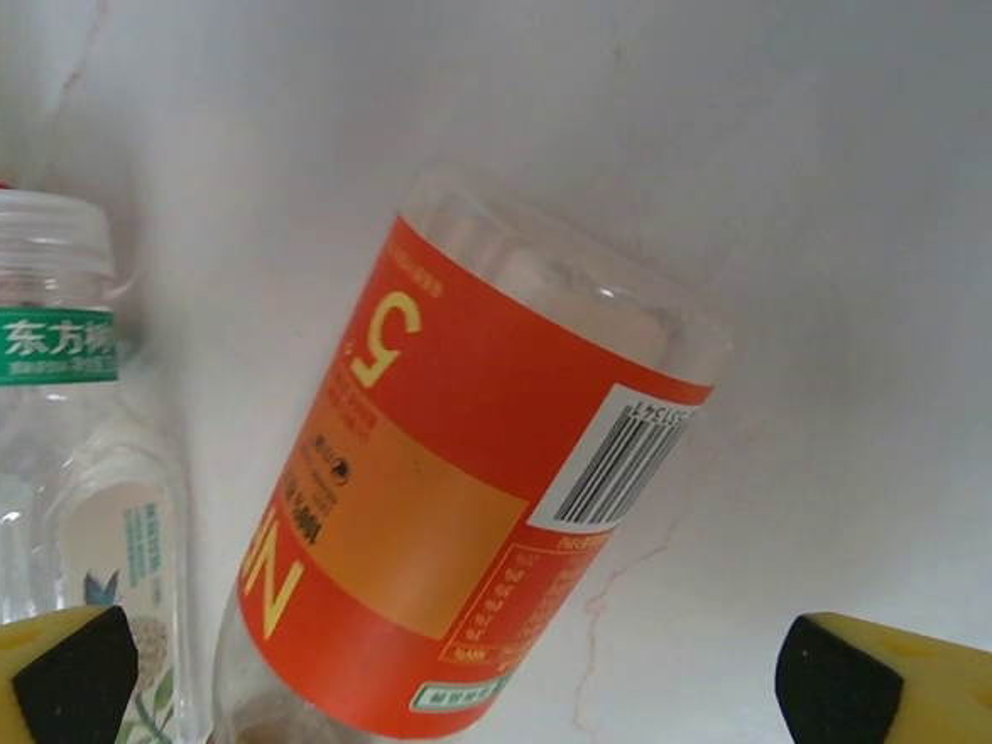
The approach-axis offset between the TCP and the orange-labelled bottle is 0.3 inches.
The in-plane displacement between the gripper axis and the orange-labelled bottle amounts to 0.0 inches to the left and 0.7 inches up.
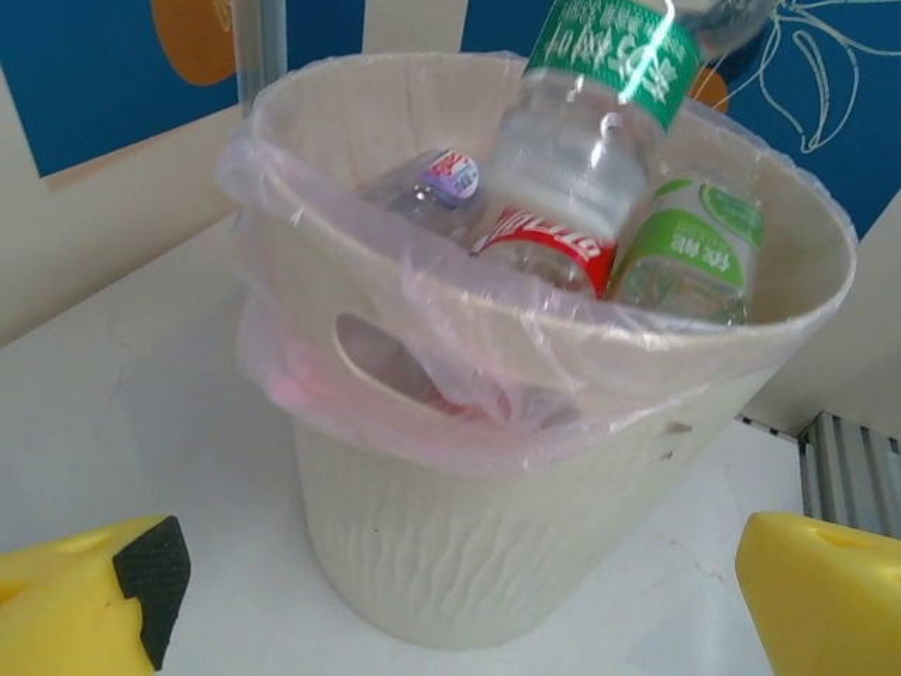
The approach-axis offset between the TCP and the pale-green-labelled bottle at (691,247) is 6.4 inches.
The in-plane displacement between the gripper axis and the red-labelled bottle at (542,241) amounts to 1.4 inches to the right and 0.3 inches up.
